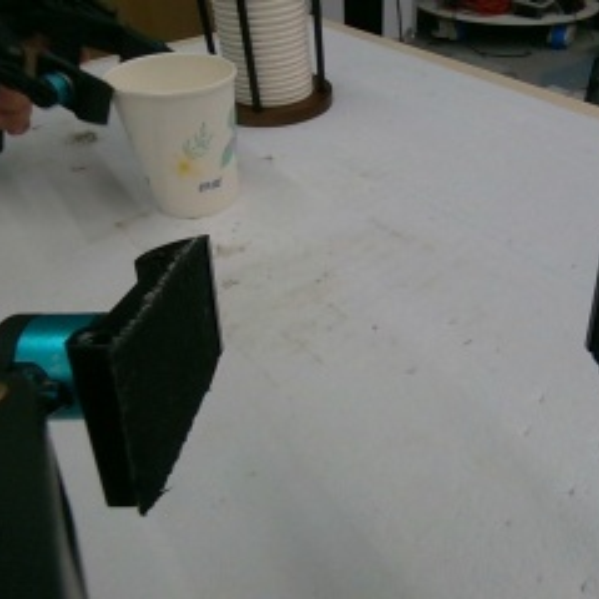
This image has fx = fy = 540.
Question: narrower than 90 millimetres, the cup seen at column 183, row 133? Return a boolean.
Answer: true

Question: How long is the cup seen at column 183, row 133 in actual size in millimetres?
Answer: 99 millimetres

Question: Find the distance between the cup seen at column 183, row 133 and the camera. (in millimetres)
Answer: 299 millimetres

